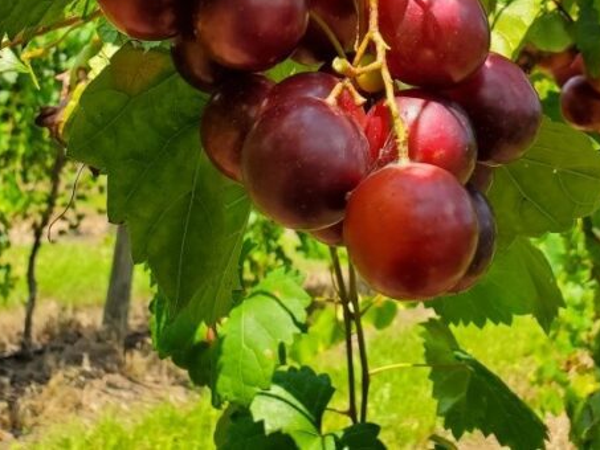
If I'm looking through this camera, how far away is the bunch of muscadine grapes at (294, 1)? [metres] Roughly is fine.

0.30 metres

How far is the green leaf at (163, 179) from where the picture was taken? [metres] Roughly is fine.

0.35 metres

Report the depth value at the red grape at (411, 230). [metres] Roughly is fine.

0.26 metres

